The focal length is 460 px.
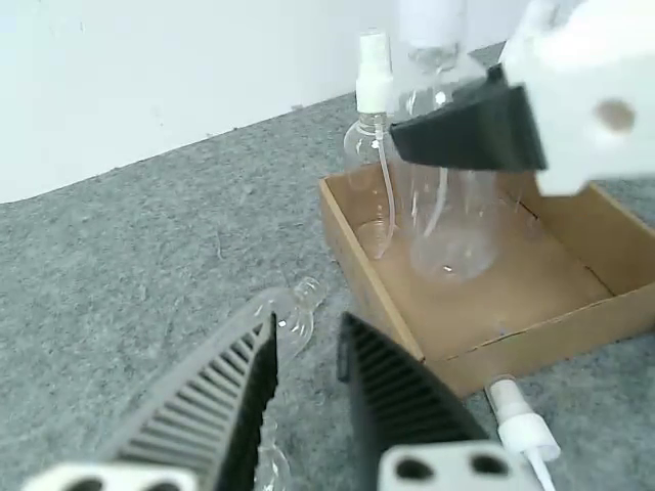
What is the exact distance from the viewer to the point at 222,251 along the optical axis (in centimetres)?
36.9

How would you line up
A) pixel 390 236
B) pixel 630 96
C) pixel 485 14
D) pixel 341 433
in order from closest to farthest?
pixel 630 96 → pixel 341 433 → pixel 390 236 → pixel 485 14

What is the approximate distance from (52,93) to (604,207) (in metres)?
0.459

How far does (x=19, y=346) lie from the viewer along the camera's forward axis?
12.86 inches

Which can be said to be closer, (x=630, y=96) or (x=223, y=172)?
(x=630, y=96)

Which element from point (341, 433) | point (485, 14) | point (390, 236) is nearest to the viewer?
point (341, 433)

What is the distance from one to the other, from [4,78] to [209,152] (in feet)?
0.589

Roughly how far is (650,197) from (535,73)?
326 millimetres

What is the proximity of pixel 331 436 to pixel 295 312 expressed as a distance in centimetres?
8.9

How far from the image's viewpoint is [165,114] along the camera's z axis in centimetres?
47.3

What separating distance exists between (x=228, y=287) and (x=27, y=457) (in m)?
0.157

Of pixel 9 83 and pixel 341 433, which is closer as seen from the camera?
pixel 341 433

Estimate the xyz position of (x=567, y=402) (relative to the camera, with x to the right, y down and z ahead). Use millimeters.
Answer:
(130, 82, 250)

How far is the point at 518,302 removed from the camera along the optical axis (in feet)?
1.028

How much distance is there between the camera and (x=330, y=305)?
1.061 feet

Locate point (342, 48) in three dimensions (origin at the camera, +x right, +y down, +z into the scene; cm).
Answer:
(1.7, -22.3, 51.3)

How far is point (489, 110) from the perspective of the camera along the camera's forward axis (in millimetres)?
111

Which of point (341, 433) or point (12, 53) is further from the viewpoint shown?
point (12, 53)

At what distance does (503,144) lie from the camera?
113mm

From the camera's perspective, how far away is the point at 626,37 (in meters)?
0.087

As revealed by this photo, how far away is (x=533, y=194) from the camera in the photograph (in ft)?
1.163

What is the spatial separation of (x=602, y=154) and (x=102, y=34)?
0.436m

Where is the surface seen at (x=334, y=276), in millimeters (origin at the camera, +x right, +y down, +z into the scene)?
(5, 20, 341)
